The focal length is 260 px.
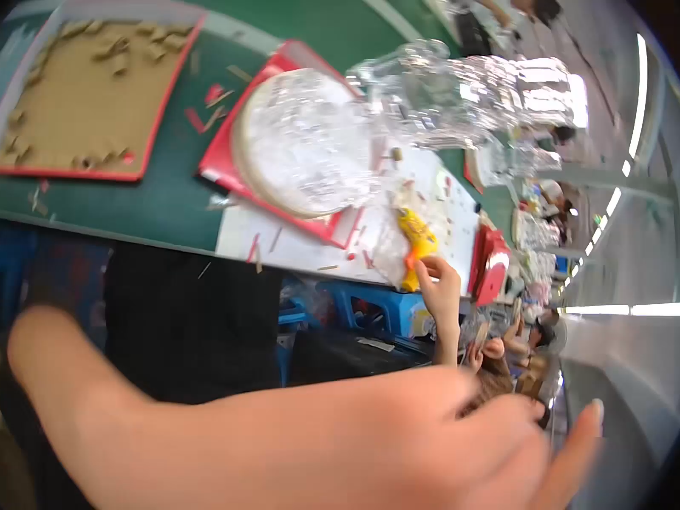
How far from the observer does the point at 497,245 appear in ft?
2.90

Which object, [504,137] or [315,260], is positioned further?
[504,137]

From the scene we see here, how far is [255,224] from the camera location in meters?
0.32

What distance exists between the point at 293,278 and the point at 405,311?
0.52 m

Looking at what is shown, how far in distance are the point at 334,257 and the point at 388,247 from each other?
5.22 inches

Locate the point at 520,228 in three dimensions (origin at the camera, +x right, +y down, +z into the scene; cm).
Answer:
(116.9, -18.4, 137.5)

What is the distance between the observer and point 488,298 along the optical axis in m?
0.97

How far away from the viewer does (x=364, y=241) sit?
1.520 feet

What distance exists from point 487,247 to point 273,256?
80.7 cm

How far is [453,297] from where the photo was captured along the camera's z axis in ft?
1.36

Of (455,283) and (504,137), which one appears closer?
(455,283)

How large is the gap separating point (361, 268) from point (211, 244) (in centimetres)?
26.7

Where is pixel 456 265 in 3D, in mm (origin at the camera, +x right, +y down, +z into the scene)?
(367, 28, 759)

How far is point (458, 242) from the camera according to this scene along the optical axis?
752 millimetres

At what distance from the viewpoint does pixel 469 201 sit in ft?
2.59

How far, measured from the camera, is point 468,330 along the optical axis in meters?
1.10

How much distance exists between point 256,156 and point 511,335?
243.4cm

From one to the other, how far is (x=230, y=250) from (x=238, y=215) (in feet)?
0.15

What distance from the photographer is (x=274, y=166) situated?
278mm

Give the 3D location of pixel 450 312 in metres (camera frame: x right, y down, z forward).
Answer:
(0.190, 0.096, 0.406)
